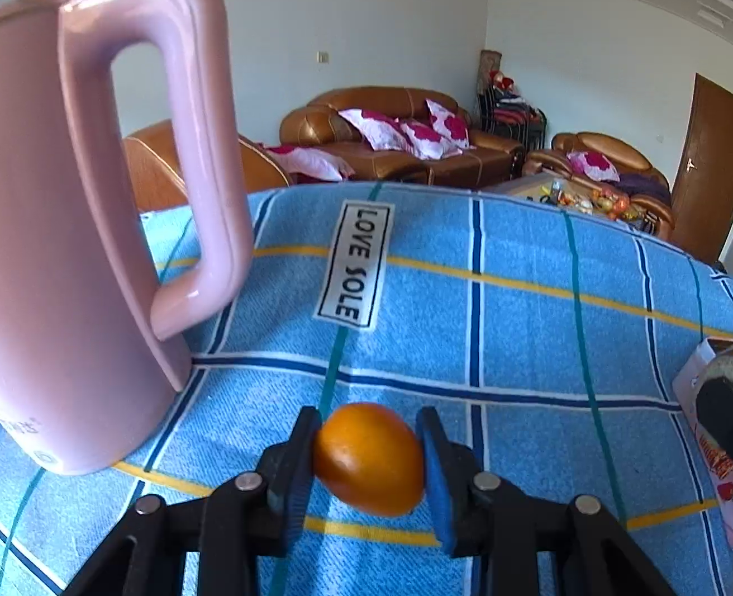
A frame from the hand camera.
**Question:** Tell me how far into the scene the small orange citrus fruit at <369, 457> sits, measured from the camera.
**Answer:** I'd estimate 9.0 cm.

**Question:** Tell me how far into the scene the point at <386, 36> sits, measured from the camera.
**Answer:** I'd estimate 233.7 cm.

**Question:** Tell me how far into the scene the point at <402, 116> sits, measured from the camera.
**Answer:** I'd estimate 243.5 cm.

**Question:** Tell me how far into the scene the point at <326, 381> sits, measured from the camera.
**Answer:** I'd estimate 17.2 cm.

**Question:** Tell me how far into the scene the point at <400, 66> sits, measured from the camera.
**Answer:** I'd estimate 261.0 cm.

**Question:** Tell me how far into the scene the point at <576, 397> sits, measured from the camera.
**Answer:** I'd estimate 17.1 cm.

